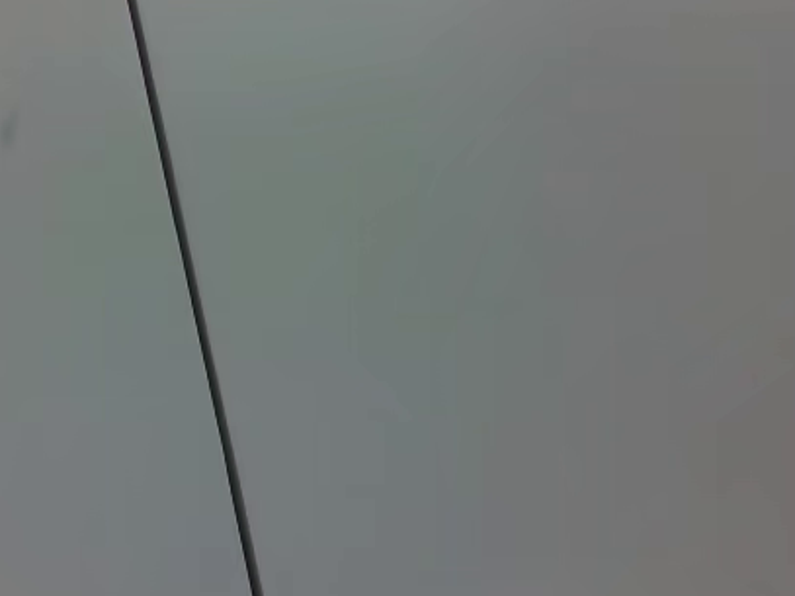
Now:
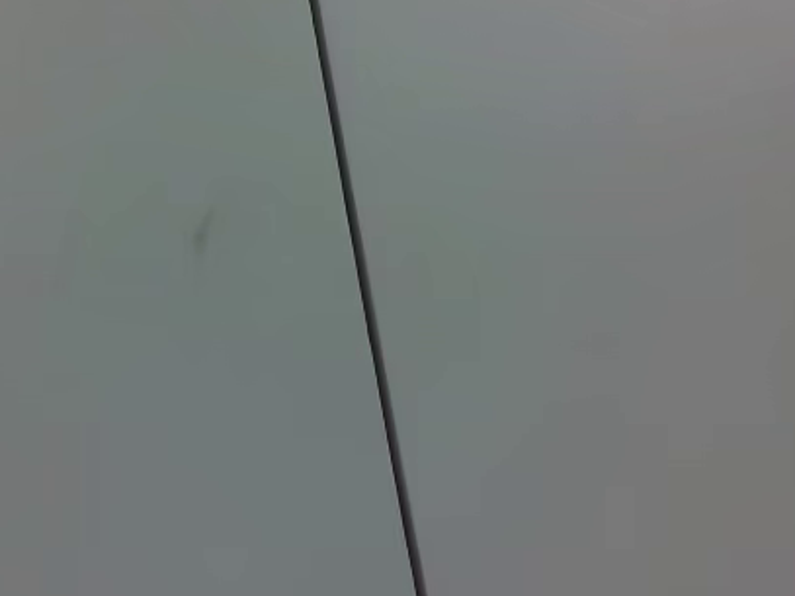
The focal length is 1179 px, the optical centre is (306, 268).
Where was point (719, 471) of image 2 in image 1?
[490, 328]
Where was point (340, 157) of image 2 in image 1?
[142, 55]
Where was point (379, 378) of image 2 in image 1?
[185, 259]
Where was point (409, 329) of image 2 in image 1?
[211, 213]
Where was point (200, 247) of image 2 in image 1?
[8, 143]
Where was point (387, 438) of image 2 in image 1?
[194, 313]
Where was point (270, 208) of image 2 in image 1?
[76, 104]
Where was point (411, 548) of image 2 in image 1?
[217, 409]
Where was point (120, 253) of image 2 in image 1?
out of view
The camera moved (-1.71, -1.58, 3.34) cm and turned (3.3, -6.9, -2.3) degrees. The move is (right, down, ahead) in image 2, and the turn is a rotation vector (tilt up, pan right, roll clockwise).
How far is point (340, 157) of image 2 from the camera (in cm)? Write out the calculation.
In image 1: (142, 55)
Lens distortion: small
Without the rotation = (142, 55) rotated by (-3.3, 6.9, 2.3) degrees = (293, 123)
Parallax in x = 293 - 340 = -47 px
Pixels from centre = 293 - 306 = -13 px
Depth = (focal length * move right - pixels from centre * move ahead) / parallax = (1179 * (-1.71) - (-13) * 3.34) / (-47) = (-2016.09 - (-43.42)) / (-47) = -1972.67 / (-47) = 42.0 cm
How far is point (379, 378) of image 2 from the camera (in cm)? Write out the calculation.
In image 1: (185, 259)
Lens distortion: small
Without the rotation = (185, 259) rotated by (-3.3, 6.9, 2.3) degrees = (326, 325)
Parallax in x = 326 - 379 = -53 px
Pixels from centre = 326 - 306 = 20 px
Depth = (focal length * move right - pixels from centre * move ahead) / parallax = (1179 * (-1.71) - 20 * 3.34) / (-53) = (-2016.09 - 66.8) / (-53) = -2082.89 / (-53) = 39.3 cm
